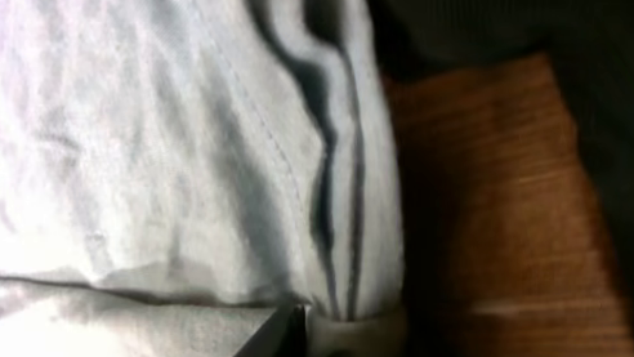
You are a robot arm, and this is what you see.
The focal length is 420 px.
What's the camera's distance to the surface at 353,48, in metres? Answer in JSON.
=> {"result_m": 0.08}
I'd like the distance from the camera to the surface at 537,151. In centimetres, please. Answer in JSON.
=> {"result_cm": 8}
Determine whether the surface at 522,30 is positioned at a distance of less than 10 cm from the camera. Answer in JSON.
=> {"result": true}
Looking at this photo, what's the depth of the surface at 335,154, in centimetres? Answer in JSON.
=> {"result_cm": 9}
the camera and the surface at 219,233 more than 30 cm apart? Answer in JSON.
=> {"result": false}
